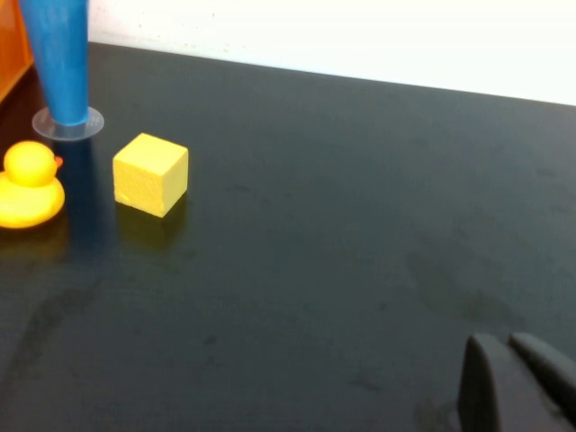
(1) Looking at the picture, what's the actual width of the yellow cube located at (150, 174)? Roughly is fine. Tell me briefly.
Solution: Best guess: 6cm.
(2) Can you measure the duck located at (30, 184) to the blue cone-shaped cup located at (58, 58)? Roughly is fine. Answer in a sentence.
Solution: I get 12cm.
(3) How far is the duck located at (30, 184) from where the picture was taken? Roughly is fine. Answer in a sentence.
Solution: The camera is 39cm from the duck located at (30, 184).
